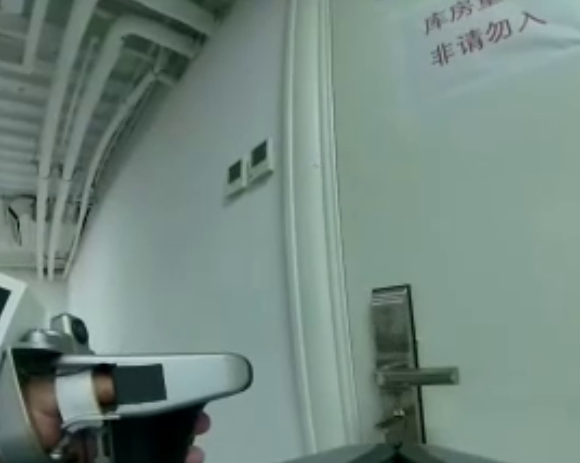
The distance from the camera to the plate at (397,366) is 43 centimetres.
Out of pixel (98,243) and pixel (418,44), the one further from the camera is pixel (98,243).
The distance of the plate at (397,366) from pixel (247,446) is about 52 centimetres.
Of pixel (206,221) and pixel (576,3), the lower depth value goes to pixel (576,3).
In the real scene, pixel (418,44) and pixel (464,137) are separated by 21 centimetres, point to point.
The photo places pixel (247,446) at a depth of 72 centimetres.
